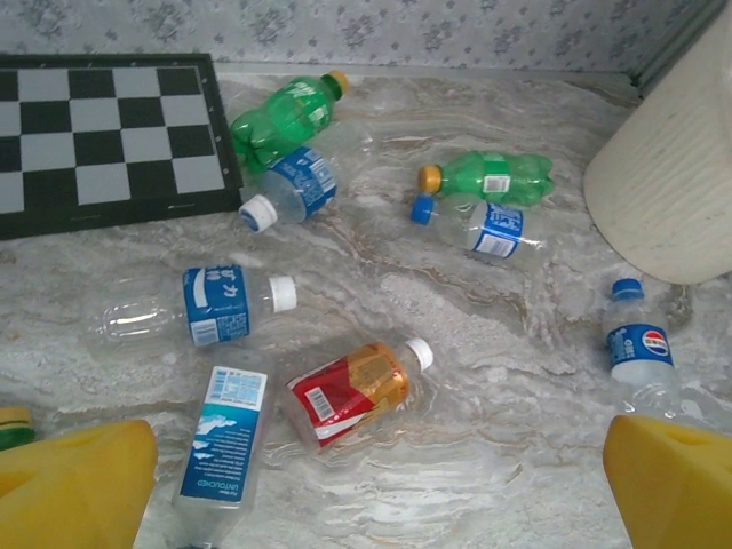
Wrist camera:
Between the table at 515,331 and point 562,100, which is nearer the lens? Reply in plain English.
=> The closer one is the table at 515,331.
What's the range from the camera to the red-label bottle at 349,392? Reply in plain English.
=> Maybe 34.6 cm.
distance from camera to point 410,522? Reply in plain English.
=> 37.1 cm or so.
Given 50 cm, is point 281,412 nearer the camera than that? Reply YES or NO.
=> YES
